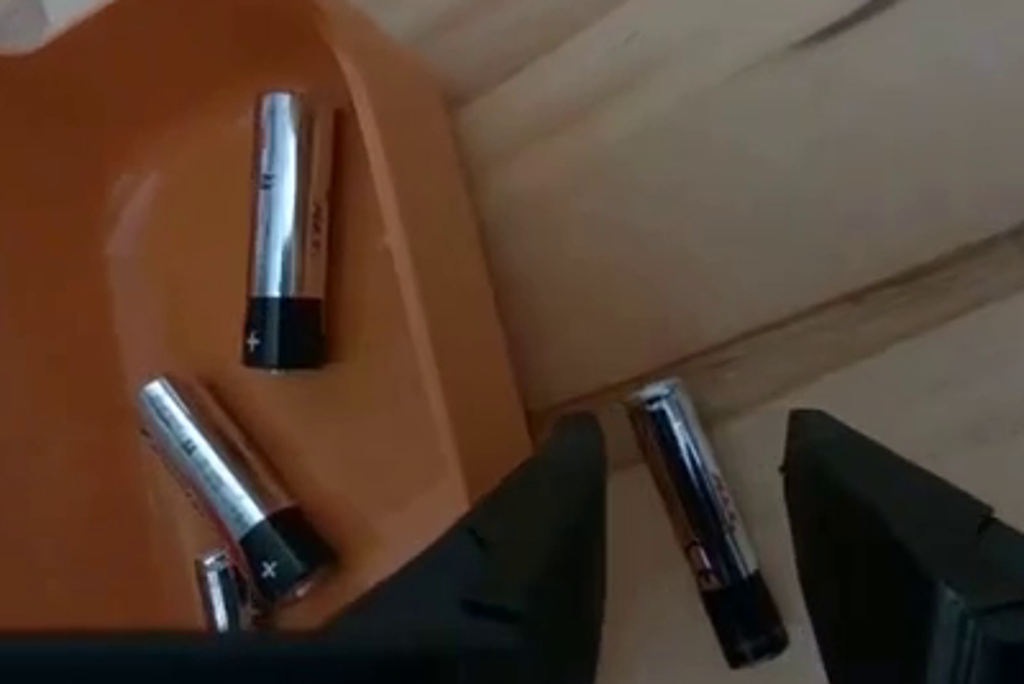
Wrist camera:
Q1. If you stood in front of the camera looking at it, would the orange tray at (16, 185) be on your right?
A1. yes

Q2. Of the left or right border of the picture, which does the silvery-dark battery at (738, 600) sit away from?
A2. left

